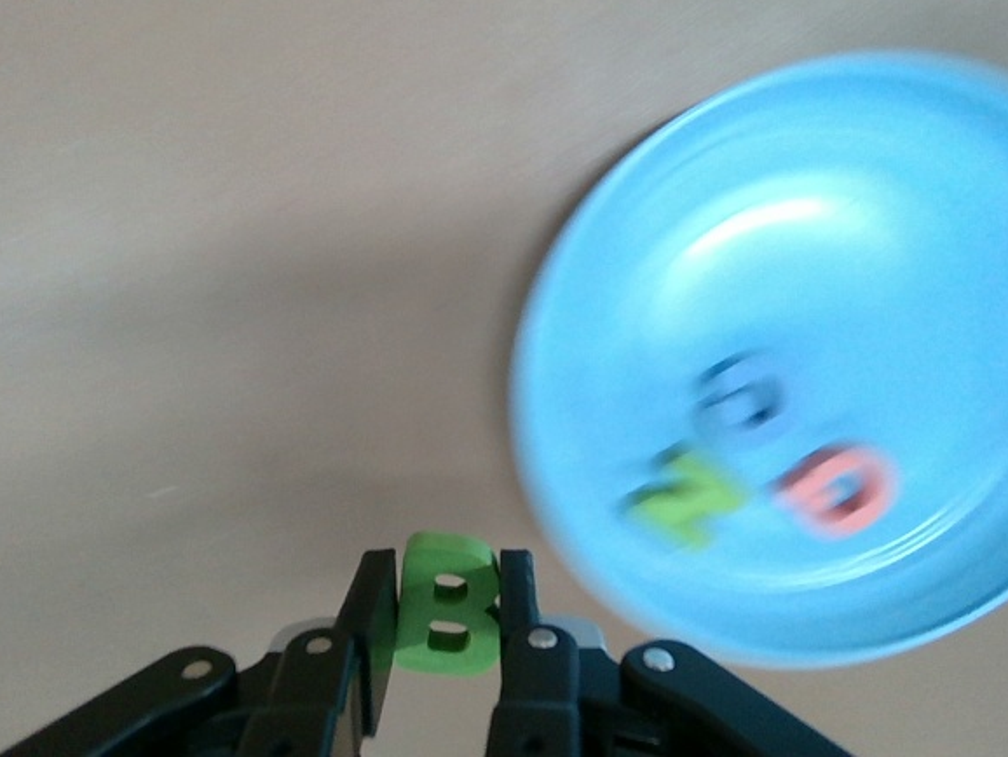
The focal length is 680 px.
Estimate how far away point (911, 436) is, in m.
0.232
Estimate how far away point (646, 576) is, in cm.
23.6
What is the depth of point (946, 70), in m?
0.211
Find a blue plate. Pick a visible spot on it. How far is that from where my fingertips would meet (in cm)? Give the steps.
Where the fingertips would meet: at (446, 587), depth ~ 16.4 cm
Blue plate: at (778, 360), depth ~ 22.8 cm
Forward = object depth - fingertip depth = 22.8 - 16.4 = 6.4 cm
Right of the fingertips ~ 10.8 cm
Down from the fingertips ~ -5.3 cm
Distance = sqrt(forward**2 + right**2 + down**2) = sqrt(6.4**2 + 10.8**2 + (-5.3)**2) = 13.6 cm
